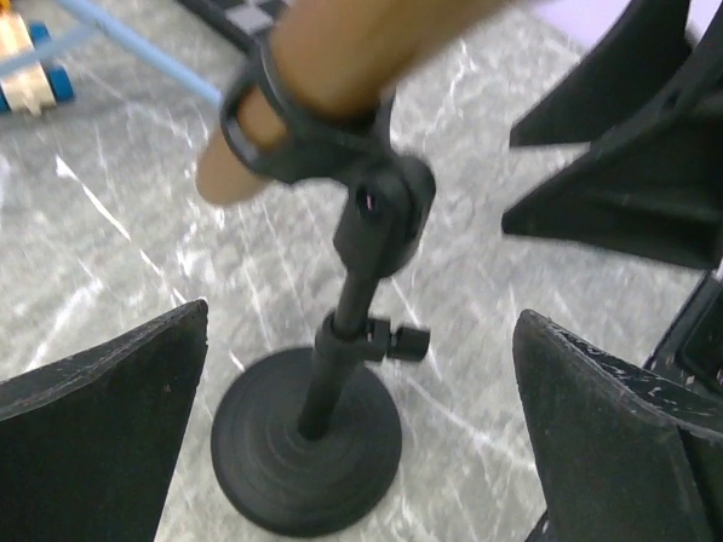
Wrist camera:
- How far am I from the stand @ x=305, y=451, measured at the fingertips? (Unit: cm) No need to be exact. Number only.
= 19
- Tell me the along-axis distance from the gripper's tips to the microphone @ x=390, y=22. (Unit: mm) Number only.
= 25
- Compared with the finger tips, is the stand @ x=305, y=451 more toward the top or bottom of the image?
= bottom
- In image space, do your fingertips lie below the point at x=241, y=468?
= no
